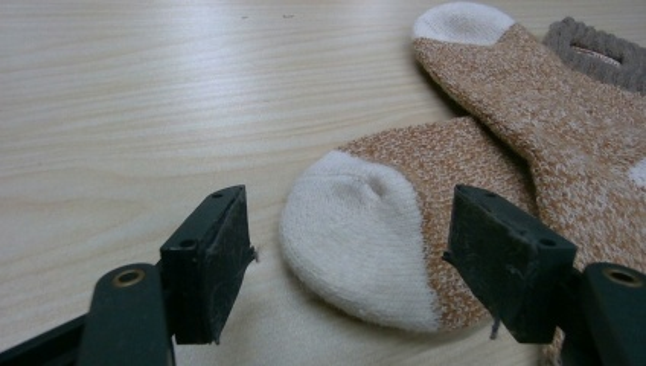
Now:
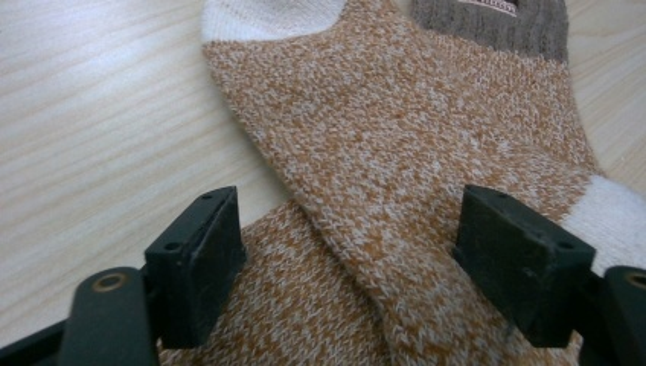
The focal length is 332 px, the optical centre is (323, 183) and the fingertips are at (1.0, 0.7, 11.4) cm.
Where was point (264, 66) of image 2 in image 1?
[454, 53]
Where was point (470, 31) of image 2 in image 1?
[583, 69]
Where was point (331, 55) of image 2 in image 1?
[496, 54]
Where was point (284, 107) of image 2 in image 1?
[466, 73]
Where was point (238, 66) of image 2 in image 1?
[438, 50]
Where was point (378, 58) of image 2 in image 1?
[527, 60]
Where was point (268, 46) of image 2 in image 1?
[456, 44]
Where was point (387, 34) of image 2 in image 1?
[532, 50]
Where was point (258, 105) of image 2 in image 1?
[450, 70]
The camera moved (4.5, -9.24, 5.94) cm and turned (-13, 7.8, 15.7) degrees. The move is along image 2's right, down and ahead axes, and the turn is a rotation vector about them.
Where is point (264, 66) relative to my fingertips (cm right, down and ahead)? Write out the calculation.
Match in image 1: (454, 53)
Lens distortion: small
Corrected for the turn = (454, 53) rotated by (13, -7.8, -15.7) degrees = (365, -65)
Shift in y = -65 - 66 = -131 px
Pixels from centre = -65 - 183 = -248 px
Depth = (focal length * move down - pixels from centre * move ahead) / shift = (332 * (-9.24) - (-248) * 5.94) / (-131) = (-3067.68 - (-1473.12)) / (-131) = -1594.56 / (-131) = 12.2 cm
Right of the camera = (x - centre x) * depth / focal length = (264 - 323) * 12.2 / 332 = -2.2 cm
Down from the camera = (y - centre y) * depth / focal length = (66 - 183) * 12.2 / 332 = -4.3 cm
From the fingertips = (right, down, depth) - fingertips = (-2.2, -4.3, 12.2) - (1.0, 0.7, 11.4) = (-3.2, -5.0, 0.8) cm
If I closed now, would that point be between the fingertips? no
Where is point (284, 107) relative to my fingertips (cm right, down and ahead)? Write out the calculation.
Match in image 1: (466, 73)
Lens distortion: small
Corrected for the turn = (466, 73) rotated by (13, -7.8, -15.7) degrees = (381, -44)
Shift in y = -44 - 107 = -151 px
Pixels from centre = -44 - 183 = -227 px
Depth = (focal length * move down - pixels from centre * move ahead) / shift = (332 * (-9.24) - (-227) * 5.94) / (-151) = (-3067.68 - (-1348.38)) / (-151) = -1719.3 / (-151) = 11.4 cm
Right of the camera = (x - centre x) * depth / focal length = (284 - 323) * 11.4 / 332 = -1.3 cm
Down from the camera = (y - centre y) * depth / focal length = (107 - 183) * 11.4 / 332 = -2.6 cm
From the fingertips = (right, down, depth) - fingertips = (-1.3, -2.6, 11.4) - (1.0, 0.7, 11.4) = (-2.3, -3.3, 0.0) cm
If I closed now, would that point be between the fingertips? no
